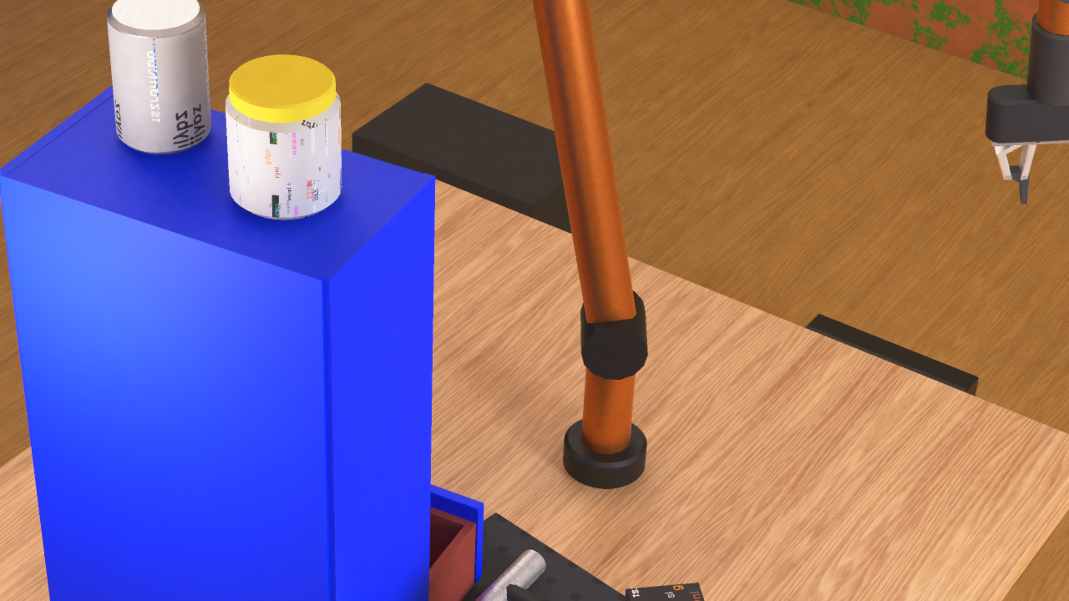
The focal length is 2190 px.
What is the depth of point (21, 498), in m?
2.20
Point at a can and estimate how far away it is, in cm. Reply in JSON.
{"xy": [159, 74], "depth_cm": 166.0}
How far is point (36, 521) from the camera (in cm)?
217.0
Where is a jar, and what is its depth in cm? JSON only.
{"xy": [284, 137], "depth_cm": 158.9}
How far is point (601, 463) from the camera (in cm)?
222.3
